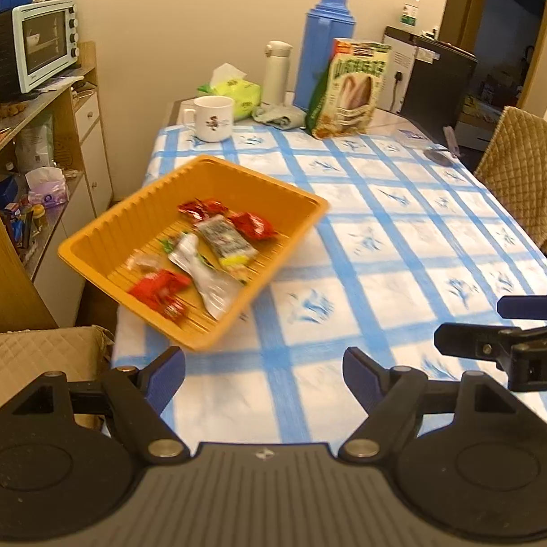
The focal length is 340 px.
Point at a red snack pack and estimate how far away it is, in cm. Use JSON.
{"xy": [254, 226], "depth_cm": 43.7}
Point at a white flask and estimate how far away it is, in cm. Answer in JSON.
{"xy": [276, 50], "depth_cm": 75.6}
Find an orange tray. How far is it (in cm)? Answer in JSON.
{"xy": [137, 222], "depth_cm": 40.6}
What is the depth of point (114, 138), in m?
1.37
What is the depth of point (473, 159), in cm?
285.2
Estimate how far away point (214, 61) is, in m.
1.18
